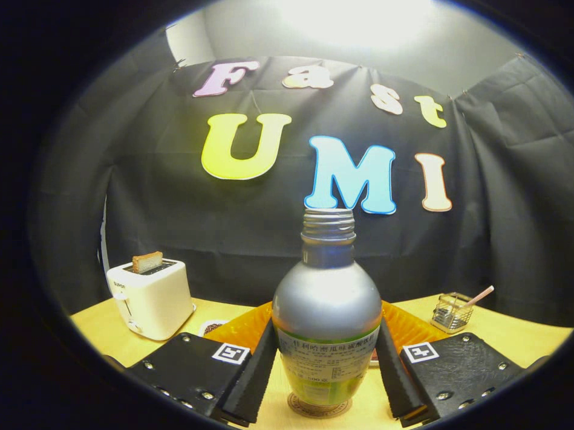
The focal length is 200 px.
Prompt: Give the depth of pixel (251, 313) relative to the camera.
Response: 11.8cm

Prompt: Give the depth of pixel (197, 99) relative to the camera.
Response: 65.4cm

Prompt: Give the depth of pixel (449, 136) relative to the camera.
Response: 69.2cm

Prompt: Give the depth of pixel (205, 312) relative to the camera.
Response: 43.8cm

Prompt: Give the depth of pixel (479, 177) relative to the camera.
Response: 64.1cm

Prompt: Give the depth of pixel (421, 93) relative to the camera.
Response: 73.0cm

